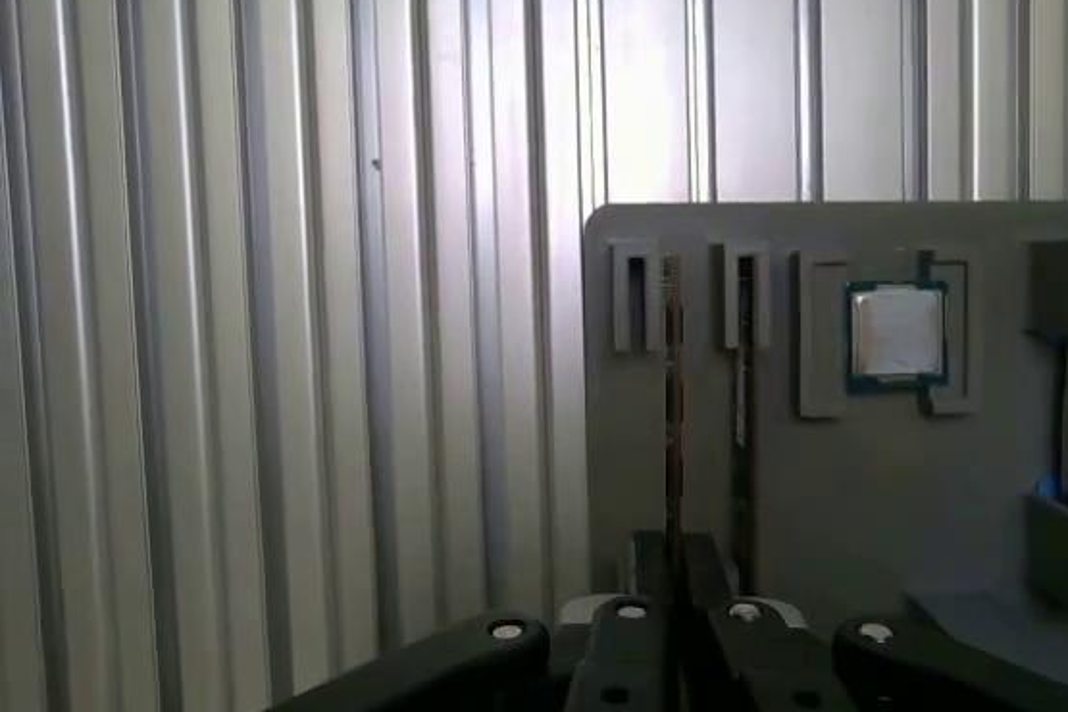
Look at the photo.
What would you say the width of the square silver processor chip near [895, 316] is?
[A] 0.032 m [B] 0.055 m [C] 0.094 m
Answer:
A
